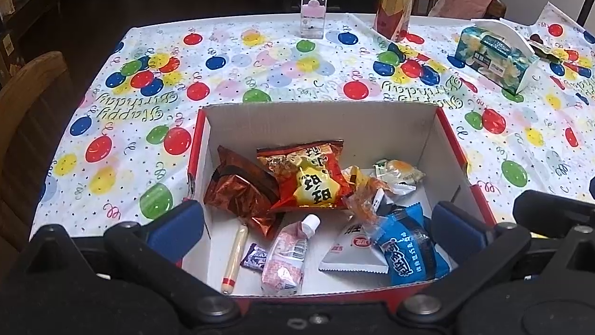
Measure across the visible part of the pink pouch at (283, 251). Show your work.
Physical size ≈ 3.3 cm
Edges: (270, 247), (305, 258)
Size in pixels = √((305 - 270)² + (258 - 247)²) = 37 px
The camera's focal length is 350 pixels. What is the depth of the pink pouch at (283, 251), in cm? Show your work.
Depth = focal length · physical size / size in pixels = 350 · 3.3 / 37 = 31.2 cm
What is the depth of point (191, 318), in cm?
5.6
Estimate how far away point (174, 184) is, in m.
0.418
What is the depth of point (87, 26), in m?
2.181
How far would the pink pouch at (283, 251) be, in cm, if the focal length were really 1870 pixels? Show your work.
Depth = focal length · physical size / size in pixels = 1870 · 3.3 / 37 = 166.8 cm
